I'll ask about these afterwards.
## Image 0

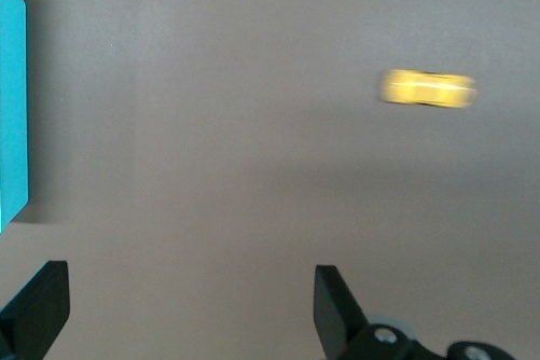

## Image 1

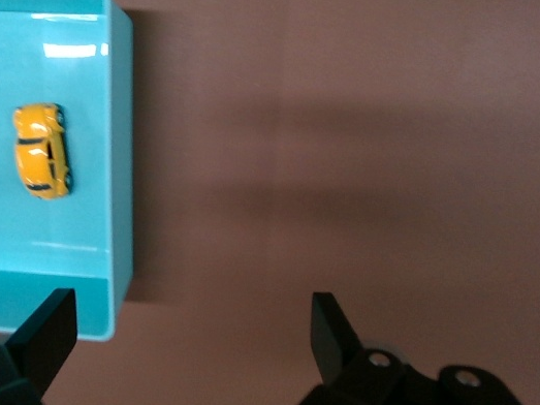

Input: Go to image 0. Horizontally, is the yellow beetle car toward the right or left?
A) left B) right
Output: B) right
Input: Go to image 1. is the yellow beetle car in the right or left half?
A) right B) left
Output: B) left
